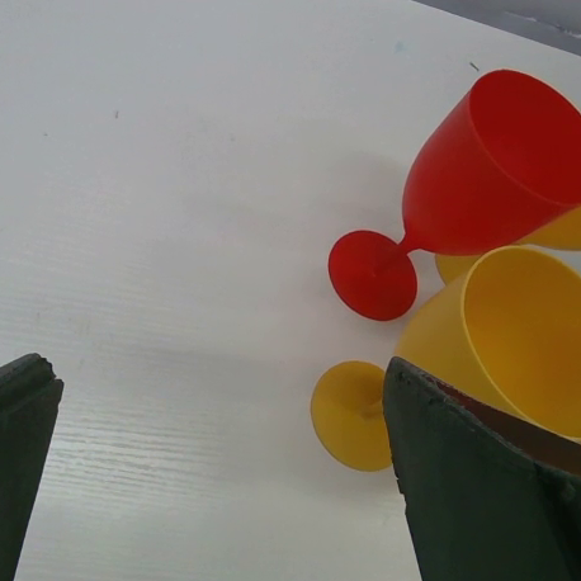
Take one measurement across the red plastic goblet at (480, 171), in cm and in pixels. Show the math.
Physical size ≈ 18.2 cm
Edge pixels: (328, 265), (577, 112)
Size in pixels = √((577 − 328)² + (265 − 112)²) = 292 px
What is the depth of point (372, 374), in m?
0.386
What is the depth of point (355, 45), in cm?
51.5
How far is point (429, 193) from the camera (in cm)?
29.5
